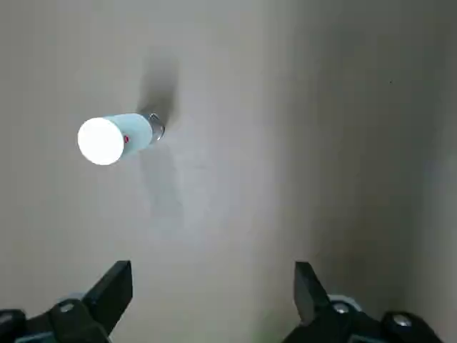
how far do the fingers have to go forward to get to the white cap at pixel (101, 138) 19.4 cm.
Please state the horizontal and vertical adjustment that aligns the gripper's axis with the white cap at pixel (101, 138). 15.4 cm left, 7.2 cm up.
